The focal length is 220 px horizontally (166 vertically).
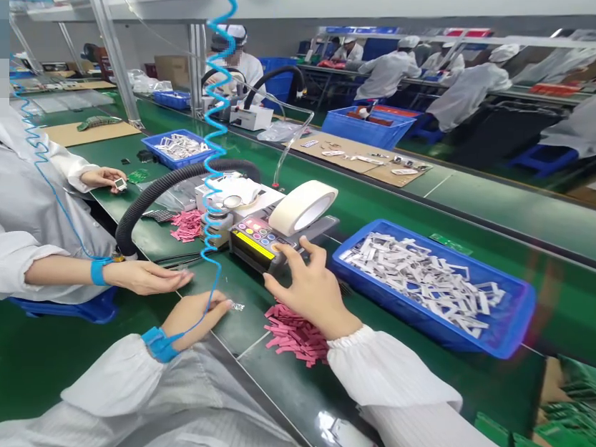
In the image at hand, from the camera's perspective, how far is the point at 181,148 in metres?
0.694

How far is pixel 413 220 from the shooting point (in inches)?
28.29

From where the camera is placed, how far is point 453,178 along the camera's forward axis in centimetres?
101.7

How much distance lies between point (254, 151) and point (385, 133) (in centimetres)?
128.2

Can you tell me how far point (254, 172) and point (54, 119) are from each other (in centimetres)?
127.5

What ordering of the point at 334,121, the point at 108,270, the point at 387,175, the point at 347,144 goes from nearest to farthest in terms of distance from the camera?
the point at 108,270
the point at 387,175
the point at 347,144
the point at 334,121

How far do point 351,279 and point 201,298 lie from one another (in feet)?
0.911

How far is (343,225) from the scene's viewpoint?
62.4 centimetres

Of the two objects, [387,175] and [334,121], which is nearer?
[387,175]

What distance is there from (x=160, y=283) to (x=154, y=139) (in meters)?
0.713

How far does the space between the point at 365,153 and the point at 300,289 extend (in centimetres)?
89.2

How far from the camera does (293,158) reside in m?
0.852

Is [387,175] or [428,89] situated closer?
[387,175]

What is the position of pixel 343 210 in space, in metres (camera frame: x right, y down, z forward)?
(0.111, -0.049, 0.669)

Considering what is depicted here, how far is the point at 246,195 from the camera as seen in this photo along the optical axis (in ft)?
1.342

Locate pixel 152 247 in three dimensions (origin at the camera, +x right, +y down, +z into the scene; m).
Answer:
(-0.311, 0.074, 0.425)

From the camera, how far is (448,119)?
3.386 metres

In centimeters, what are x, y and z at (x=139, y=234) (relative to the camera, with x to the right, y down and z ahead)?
(-35.8, 3.7, 43.8)

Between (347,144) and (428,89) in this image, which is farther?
(428,89)

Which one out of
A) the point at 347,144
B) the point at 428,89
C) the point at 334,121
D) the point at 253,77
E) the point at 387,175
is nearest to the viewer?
the point at 387,175

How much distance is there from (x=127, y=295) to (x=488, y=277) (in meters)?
1.184

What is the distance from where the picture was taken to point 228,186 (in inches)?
16.58

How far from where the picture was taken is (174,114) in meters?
1.137
